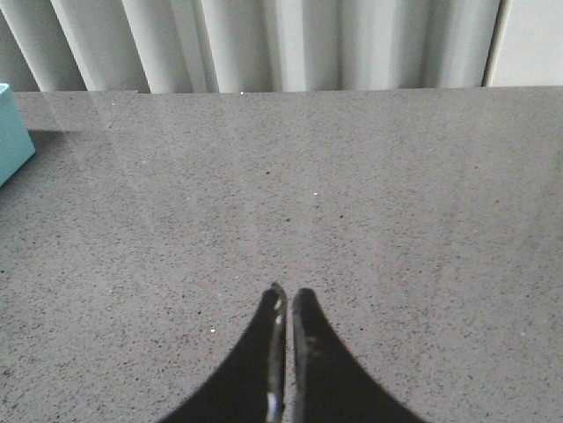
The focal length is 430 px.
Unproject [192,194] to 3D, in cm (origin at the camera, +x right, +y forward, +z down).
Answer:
(-11.4, 52.8, -0.9)

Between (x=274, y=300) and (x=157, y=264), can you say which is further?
(x=157, y=264)

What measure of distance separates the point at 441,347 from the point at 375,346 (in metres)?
0.05

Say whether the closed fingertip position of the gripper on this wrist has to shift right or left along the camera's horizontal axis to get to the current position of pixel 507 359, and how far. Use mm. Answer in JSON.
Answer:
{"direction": "right", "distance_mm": 173}

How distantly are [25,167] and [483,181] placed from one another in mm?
597

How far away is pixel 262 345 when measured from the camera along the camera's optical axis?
84 mm

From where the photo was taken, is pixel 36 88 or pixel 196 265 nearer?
pixel 196 265

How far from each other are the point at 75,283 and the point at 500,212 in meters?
0.45

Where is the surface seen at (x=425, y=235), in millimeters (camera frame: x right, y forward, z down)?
(144, 443, 35)

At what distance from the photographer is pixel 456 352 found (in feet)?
1.14

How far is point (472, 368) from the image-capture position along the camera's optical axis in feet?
1.11

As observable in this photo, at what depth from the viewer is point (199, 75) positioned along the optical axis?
727 mm

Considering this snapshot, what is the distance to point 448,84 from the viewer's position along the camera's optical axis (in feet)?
2.18

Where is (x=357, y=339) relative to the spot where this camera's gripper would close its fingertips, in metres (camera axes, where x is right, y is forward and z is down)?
(0.061, 0.248, 0.084)

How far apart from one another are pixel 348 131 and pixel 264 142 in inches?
4.64

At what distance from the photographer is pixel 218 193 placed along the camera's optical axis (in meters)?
0.53

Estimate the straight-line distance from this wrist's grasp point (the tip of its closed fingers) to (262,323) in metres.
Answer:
0.03

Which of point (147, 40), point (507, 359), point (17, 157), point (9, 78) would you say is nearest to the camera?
point (507, 359)

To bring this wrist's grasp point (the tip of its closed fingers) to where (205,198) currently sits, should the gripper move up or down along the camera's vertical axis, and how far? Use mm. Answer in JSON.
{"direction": "up", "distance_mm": 36}

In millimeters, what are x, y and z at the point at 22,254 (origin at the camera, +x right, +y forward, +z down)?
(-287, 476, 57)

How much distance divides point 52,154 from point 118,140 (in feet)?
0.30

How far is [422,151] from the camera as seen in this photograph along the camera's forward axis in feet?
1.80

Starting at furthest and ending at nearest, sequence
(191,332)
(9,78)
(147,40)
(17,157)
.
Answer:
(9,78), (147,40), (17,157), (191,332)

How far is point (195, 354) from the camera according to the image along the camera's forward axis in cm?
36.9

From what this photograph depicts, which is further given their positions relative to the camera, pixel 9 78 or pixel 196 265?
pixel 9 78

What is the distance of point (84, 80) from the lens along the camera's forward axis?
2.496 feet

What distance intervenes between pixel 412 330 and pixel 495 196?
20.0cm
